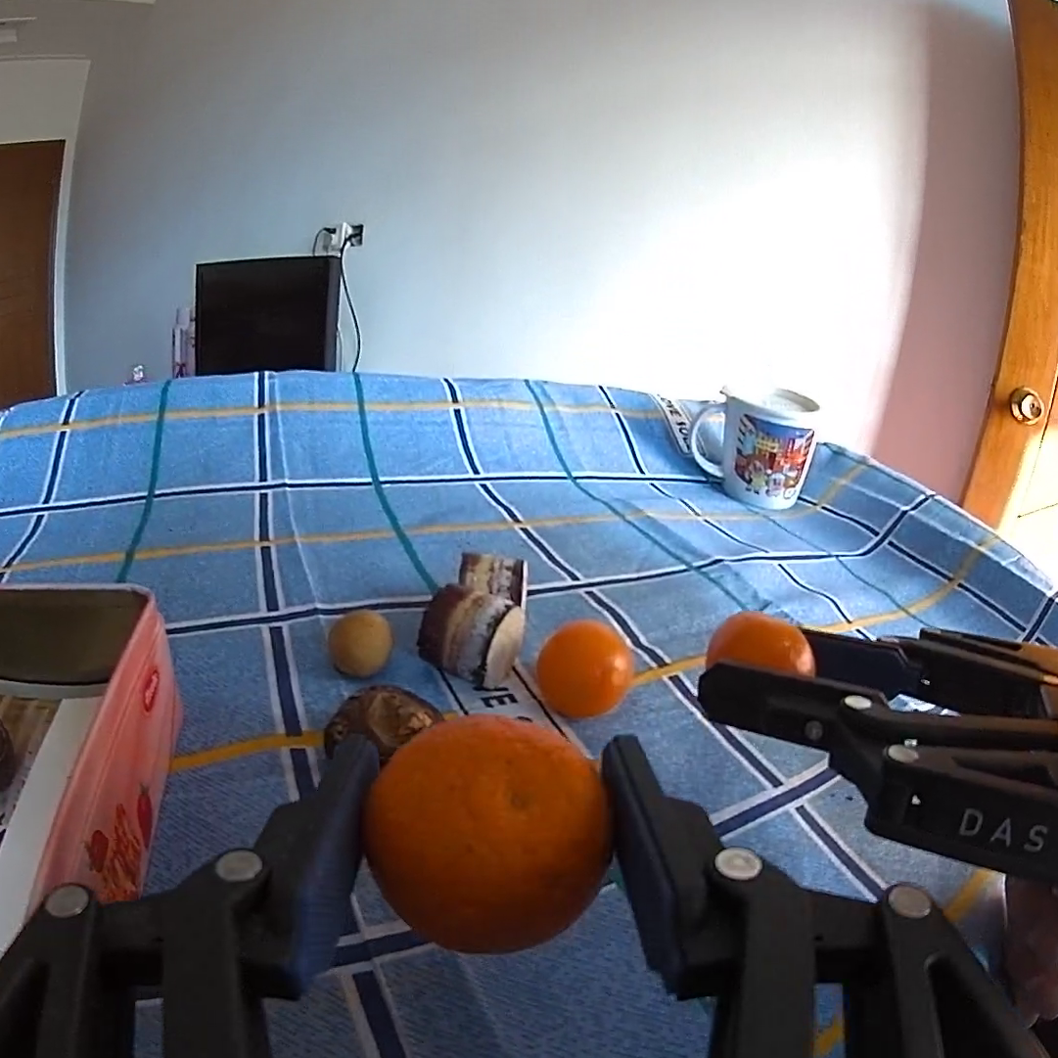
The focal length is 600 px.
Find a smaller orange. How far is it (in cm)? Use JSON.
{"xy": [583, 661], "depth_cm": 20.7}
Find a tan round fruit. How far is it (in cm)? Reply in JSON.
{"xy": [360, 638], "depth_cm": 21.8}
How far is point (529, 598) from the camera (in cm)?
29.3
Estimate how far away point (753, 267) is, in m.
0.994
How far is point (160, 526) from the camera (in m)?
0.316
